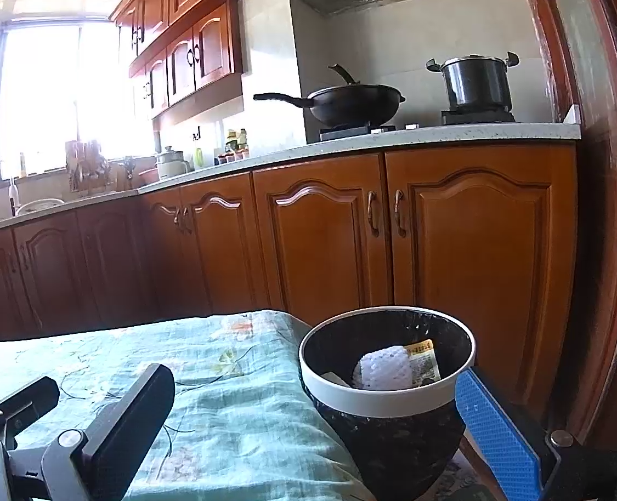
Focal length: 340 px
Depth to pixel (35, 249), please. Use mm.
The camera is 1183 mm from pixel (35, 249).

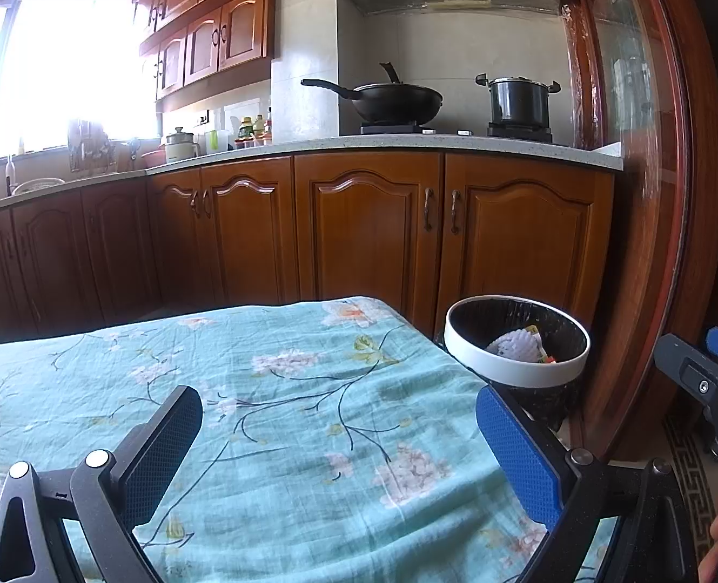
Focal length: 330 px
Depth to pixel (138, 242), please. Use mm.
The camera is 1322 mm from pixel (138, 242).

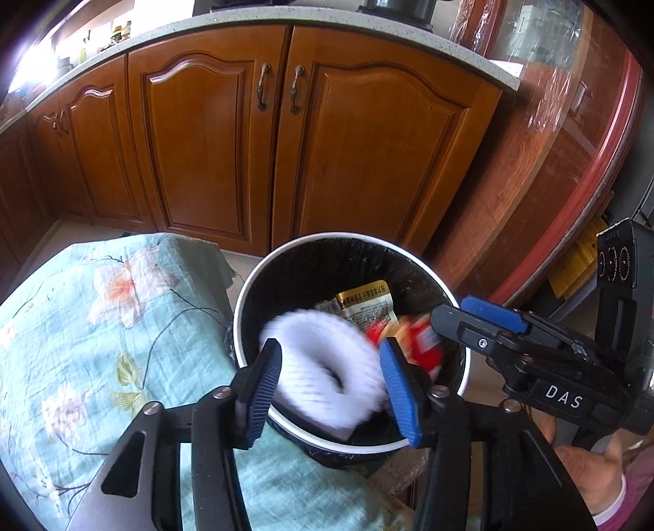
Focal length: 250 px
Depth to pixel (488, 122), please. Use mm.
The camera is 392 mm from pixel (488, 122).

